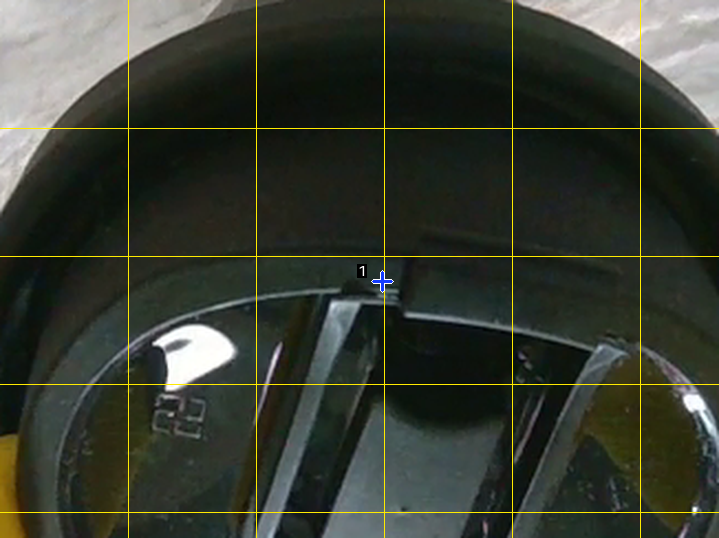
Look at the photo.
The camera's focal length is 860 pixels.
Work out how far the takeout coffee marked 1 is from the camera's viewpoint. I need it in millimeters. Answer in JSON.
{"value_mm": 70}
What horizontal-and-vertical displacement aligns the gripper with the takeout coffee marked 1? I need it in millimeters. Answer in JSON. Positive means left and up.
{"left_mm": 1, "up_mm": 32}
